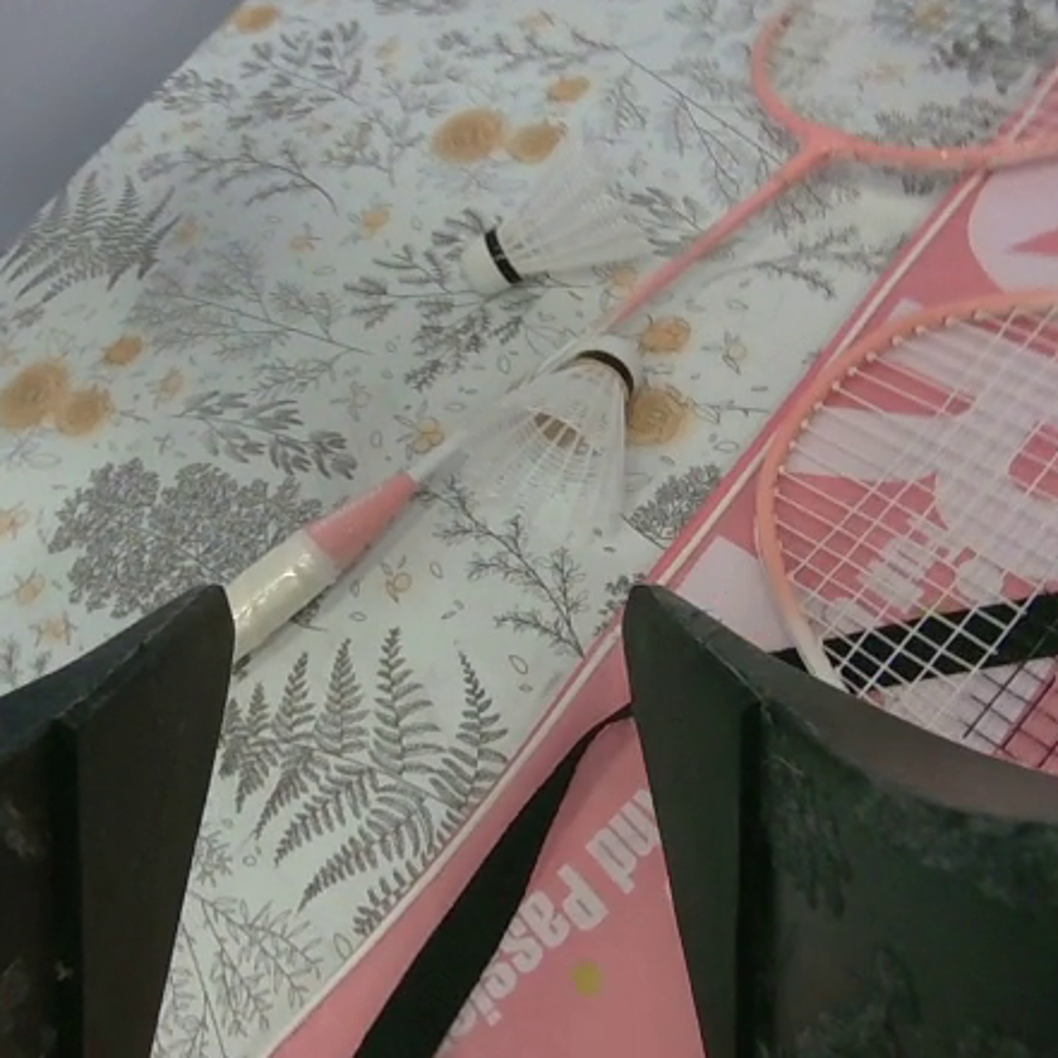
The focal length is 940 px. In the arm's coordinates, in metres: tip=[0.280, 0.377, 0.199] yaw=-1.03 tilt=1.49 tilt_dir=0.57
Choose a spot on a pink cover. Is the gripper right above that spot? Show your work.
Pink cover: pixel (579, 984)
Going straight down, the gripper lands at: (615, 858)
Error right in the picture ≈ -0.015 m
Error up in the picture ≈ -0.032 m
Picture right, in the arm's axes = (cos(yaw), sin(yaw)) = (cos(-1.03), sin(-1.03)) = (0.515, -0.857)
Picture up, in the arm's axes = (-sin(yaw), cos(yaw)) = (0.857, 0.515)
Move = error right × picture right + error up × picture up = -0.015 × (0.515, -0.857) + (-0.032) × (0.857, 0.515) = (-0.035, -0.004) m
Target = tip + move = (0.280, 0.377) + (-0.035, -0.004) = (0.245, 0.373) m
Distance to move = √((-0.035)² + (-0.004)²) = 0.035 m
Lined up (within 0.02 m)? 0.035 ≥ 0.02, so no
